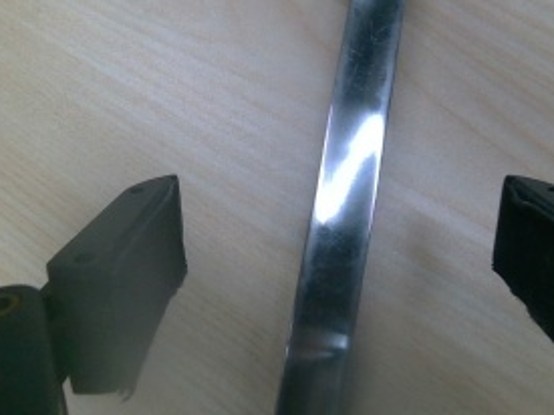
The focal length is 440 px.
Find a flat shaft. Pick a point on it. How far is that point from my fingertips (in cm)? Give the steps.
Where the fingertips would meet: pixel (336, 198), depth: about 11.2 cm
Flat shaft: pixel (349, 182), depth: about 12.9 cm
Ahead = object depth - fingertip depth = 12.9 - 11.2 = 1.7 cm
Right of the fingertips: about 0.5 cm
Down from the fingertips: about -0.4 cm
Distance = sqrt(ahead^2 + right^2 + down^2) = sqrt(1.7^2 + 0.5^2 + (-0.4)^2) = 1.8 cm
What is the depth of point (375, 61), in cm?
13.4
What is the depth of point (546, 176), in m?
0.136
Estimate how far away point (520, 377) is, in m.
0.124
